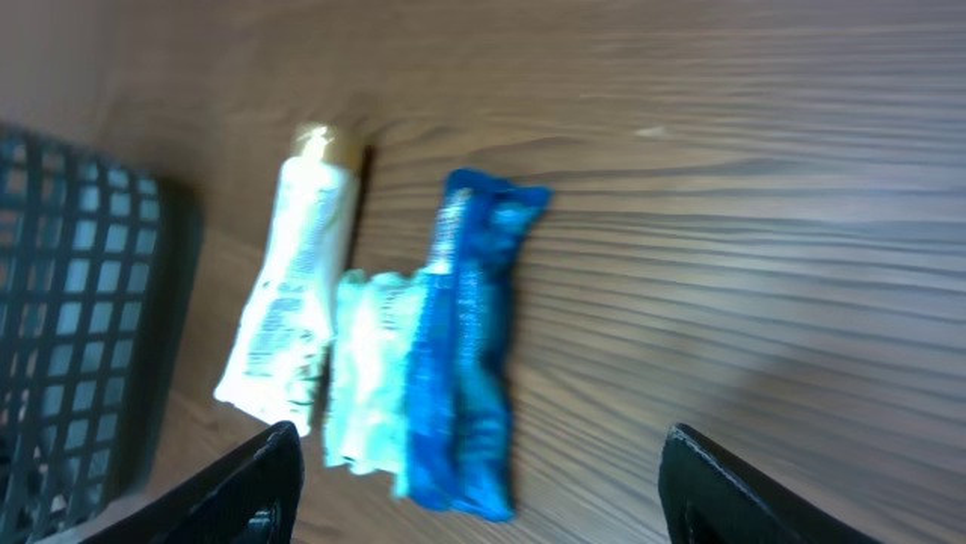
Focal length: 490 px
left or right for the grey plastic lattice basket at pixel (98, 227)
left

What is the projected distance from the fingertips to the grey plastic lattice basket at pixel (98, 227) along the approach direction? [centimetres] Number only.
30.4

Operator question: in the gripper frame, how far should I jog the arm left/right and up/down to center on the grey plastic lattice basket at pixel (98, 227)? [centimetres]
left by 31.5, down by 6.3

